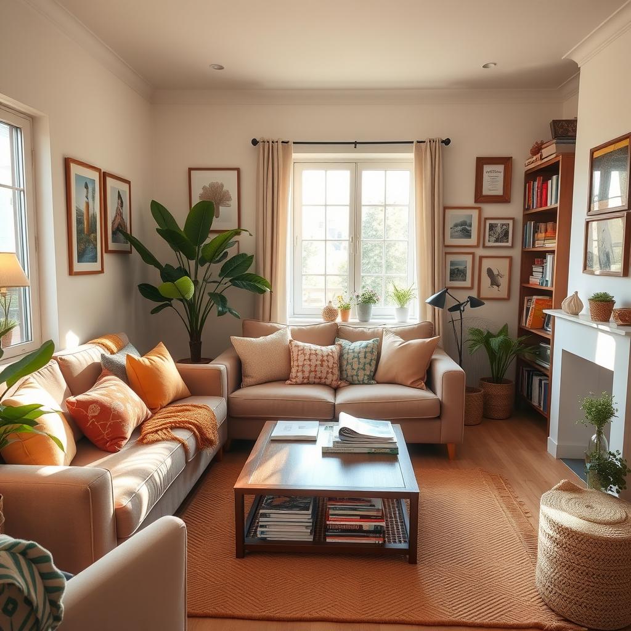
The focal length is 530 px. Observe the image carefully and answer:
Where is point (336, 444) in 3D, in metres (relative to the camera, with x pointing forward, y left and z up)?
(2.76, -0.11, -0.68)

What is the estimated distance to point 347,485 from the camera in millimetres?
2359

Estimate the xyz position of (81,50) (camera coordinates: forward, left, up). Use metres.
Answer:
(3.40, 1.51, 1.71)

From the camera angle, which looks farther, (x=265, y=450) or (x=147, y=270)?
(x=147, y=270)

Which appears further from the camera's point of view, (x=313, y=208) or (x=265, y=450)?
(x=313, y=208)

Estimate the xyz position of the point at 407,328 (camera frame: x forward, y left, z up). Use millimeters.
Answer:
(4258, -739, -107)

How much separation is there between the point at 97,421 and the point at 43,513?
702mm

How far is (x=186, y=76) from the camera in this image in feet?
14.0

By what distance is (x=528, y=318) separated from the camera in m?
4.50

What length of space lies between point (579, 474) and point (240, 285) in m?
2.81

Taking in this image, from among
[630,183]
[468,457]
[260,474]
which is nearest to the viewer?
[260,474]

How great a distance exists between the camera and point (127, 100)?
416 cm

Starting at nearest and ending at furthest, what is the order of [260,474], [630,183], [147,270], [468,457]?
1. [260,474]
2. [630,183]
3. [468,457]
4. [147,270]

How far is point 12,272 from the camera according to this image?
202 centimetres

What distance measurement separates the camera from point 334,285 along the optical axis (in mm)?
4938

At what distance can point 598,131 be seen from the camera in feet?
10.9

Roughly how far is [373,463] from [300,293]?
255cm

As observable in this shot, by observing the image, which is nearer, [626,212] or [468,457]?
[626,212]

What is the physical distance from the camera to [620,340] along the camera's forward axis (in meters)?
2.79

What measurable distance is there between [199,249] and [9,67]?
1927 mm

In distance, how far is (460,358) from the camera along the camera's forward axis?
14.8 ft

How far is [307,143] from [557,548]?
368cm

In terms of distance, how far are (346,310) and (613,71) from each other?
2588mm
